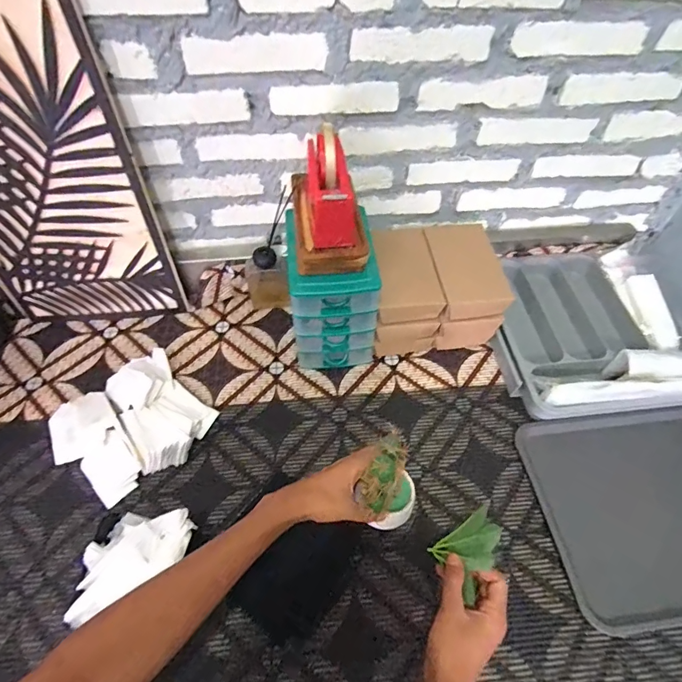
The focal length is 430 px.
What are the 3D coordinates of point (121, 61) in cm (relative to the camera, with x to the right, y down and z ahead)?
(-29.3, -37.5, 57.0)

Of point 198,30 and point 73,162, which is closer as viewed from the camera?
point 198,30

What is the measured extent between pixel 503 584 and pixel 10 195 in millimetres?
863

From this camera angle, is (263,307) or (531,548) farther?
(263,307)

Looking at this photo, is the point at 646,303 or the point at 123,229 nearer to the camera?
the point at 123,229

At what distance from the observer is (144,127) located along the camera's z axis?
2.062ft

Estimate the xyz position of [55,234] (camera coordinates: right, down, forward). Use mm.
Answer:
(-472, -176, 704)

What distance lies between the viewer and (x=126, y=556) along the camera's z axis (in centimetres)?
50.7

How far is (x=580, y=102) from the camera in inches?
26.59

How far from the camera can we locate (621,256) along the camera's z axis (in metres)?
0.846

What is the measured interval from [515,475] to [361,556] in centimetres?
26.8

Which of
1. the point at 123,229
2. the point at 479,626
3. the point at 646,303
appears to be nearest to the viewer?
the point at 479,626

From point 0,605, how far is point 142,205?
59.3 centimetres

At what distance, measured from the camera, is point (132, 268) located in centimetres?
77.5

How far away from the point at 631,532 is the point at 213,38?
933 mm

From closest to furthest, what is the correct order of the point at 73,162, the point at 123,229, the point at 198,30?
the point at 198,30 < the point at 73,162 < the point at 123,229

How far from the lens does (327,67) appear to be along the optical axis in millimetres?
598

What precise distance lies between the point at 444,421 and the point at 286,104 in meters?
0.555

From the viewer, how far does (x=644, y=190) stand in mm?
830

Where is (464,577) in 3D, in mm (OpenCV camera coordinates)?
(134, 257, 463)

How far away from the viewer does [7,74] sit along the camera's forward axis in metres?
0.554

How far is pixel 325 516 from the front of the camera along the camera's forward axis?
1.612 feet

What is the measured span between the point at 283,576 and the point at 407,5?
0.770m
